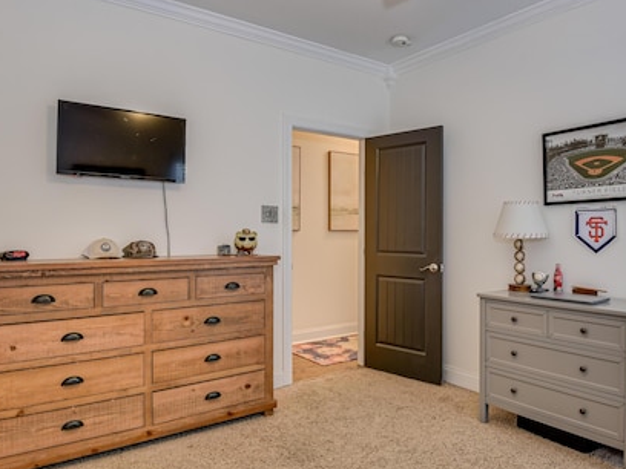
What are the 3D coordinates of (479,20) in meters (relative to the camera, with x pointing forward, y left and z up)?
(3.45, -1.20, 1.54)

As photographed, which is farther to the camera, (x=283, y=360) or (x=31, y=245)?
(x=283, y=360)

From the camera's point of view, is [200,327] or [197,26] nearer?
[200,327]

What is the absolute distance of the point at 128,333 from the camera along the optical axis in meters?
2.75

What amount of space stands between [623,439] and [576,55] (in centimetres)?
228

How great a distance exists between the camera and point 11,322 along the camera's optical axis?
8.09 ft

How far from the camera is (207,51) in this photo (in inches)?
140

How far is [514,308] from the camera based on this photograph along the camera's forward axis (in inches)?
114

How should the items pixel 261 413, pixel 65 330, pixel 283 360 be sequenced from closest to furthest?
pixel 65 330 → pixel 261 413 → pixel 283 360

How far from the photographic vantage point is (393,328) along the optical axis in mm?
4139

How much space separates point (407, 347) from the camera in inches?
158

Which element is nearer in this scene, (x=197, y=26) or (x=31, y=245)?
(x=31, y=245)

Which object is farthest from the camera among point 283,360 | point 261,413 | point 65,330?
point 283,360

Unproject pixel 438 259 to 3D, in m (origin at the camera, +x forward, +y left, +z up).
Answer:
(3.83, -0.99, -0.20)

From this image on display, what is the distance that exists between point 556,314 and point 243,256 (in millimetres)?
1877

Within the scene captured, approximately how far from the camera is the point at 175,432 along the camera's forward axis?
2.94 metres

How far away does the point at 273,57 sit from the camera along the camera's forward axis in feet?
12.6

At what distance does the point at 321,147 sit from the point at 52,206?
120 inches

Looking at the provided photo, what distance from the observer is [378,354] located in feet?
13.9

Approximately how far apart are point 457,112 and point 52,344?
314 cm

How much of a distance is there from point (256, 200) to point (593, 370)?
2.46 meters

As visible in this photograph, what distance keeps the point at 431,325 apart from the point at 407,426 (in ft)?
3.34

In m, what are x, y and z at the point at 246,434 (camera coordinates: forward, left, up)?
(2.96, 0.38, -1.18)
